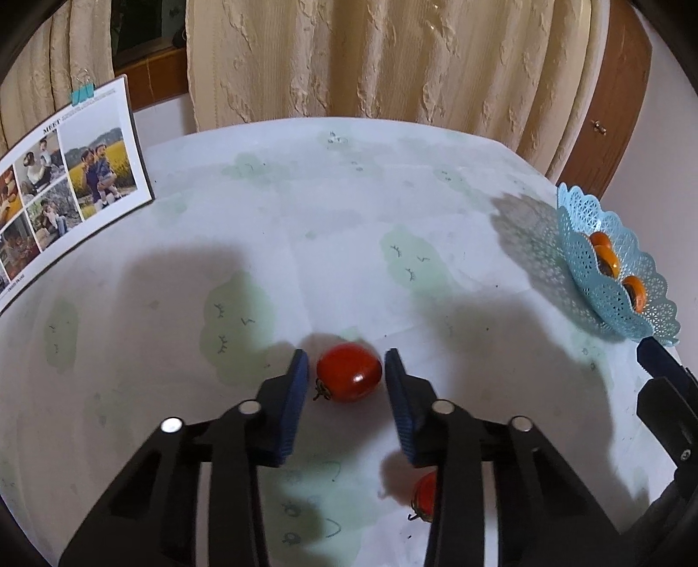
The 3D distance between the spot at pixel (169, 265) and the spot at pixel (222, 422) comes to 141 millimeters.
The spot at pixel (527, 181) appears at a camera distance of 329 millimeters.
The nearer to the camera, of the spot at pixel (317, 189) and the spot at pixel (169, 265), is the spot at pixel (169, 265).
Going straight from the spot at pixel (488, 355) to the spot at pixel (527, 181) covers 345 millimeters.
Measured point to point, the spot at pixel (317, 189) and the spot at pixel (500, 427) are 222 millimeters apart.
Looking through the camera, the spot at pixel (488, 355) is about 142 millimeters away.
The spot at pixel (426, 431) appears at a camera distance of 71 millimeters.
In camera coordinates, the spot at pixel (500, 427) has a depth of 68 millimeters.
